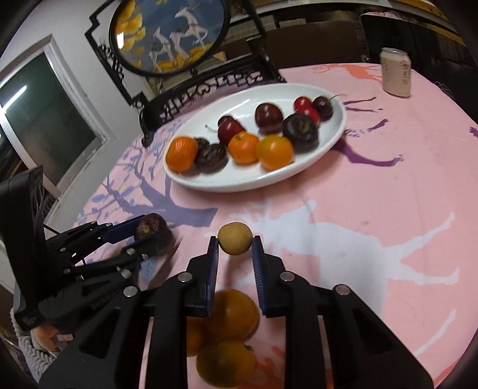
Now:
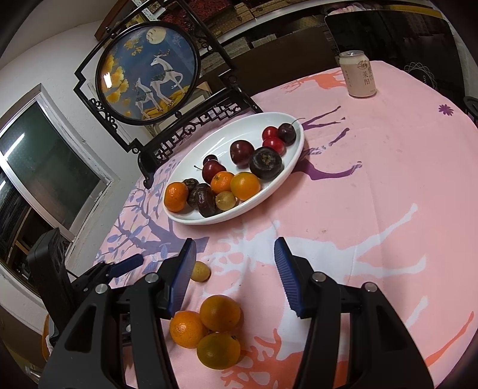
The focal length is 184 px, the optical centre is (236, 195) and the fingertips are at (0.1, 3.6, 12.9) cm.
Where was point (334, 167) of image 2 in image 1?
[374, 154]
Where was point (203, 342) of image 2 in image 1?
[206, 352]
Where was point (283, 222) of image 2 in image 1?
[318, 203]
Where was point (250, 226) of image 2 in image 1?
[274, 202]
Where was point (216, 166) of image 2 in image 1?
[236, 126]
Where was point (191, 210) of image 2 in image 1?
[198, 173]
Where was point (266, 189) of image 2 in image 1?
[301, 161]
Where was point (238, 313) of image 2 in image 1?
[253, 314]
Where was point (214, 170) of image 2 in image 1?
[233, 130]
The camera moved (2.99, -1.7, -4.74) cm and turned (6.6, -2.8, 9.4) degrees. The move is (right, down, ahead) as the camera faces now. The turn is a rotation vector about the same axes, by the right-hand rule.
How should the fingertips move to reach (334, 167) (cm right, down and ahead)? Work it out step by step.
Match in image 1: (374, 154)
Lens distortion: too large to triangulate
Estimated depth ≈ 19.9 cm
Right of the camera ≈ 11.9 cm
Down from the camera ≈ -3.4 cm
From the fingertips = (right, down, depth) - fingertips = (11.9, -3.4, 19.9) - (0.1, 3.6, 12.9) = (11.8, -7.0, 7.0) cm
If I closed now, would that point be between the fingertips? no
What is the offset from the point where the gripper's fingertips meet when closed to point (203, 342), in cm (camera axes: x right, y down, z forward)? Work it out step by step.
Match in image 1: (206, 352)
Lens distortion: significant, but it mostly cancels in the depth
With the camera's turn undone = (206, 352) rotated by (-6.6, 2.8, -9.4) degrees = (243, 395)
Parallax in y = 395 - 342 = 53 px
Pixels from centre = 395 - 195 = 200 px
Depth = (focal length × move down - pixels from centre × move ahead) / parallax = (184 × (-1.7) - 200 × (-4.74)) / 53 = (-312.8 - (-948)) / 53 = 635.2 / 53 = 12.0 cm
Right of the camera ≈ -2.9 cm
Down from the camera ≈ 12.7 cm
From the fingertips = (right, down, depth) - fingertips = (-2.9, 12.7, 12.0) - (0.1, 3.6, 12.9) = (-3.0, 9.1, -0.9) cm
If I closed now, would that point be between the fingertips? no
